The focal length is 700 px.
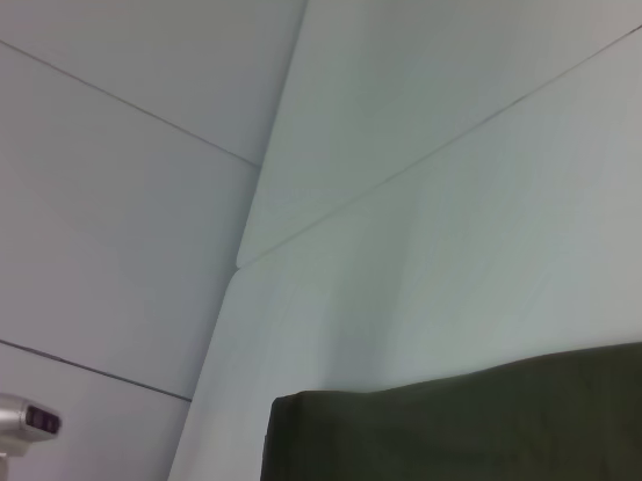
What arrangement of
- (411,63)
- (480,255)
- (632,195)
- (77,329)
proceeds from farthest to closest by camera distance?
(77,329), (411,63), (480,255), (632,195)

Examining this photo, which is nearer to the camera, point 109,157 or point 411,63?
point 411,63

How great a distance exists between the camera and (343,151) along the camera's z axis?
88.6cm

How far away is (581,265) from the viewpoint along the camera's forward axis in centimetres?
44.4

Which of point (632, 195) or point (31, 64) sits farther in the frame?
point (31, 64)

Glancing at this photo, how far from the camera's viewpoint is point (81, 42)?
1.11 metres

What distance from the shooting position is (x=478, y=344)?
1.645 ft

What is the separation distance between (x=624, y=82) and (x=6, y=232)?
827mm

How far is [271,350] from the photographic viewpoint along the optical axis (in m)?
0.84

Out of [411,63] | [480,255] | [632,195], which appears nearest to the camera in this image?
[632,195]

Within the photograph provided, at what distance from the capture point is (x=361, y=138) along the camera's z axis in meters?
0.85

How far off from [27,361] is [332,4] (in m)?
0.73

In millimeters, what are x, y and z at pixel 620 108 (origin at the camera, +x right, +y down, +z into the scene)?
(200, -88, 470)

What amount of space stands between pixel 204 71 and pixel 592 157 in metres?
0.85

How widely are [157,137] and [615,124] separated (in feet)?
2.66

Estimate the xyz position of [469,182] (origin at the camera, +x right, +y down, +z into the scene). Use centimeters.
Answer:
(12.7, -5.0, 59.7)

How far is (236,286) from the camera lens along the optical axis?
3.464 feet

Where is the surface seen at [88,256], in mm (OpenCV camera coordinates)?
(-338, 24, 1037)

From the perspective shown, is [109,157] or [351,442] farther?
[109,157]

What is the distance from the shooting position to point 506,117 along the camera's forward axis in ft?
1.93

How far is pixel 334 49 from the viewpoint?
107.9cm

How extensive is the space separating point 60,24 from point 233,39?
0.932 ft

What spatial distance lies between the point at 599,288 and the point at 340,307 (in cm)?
33.2
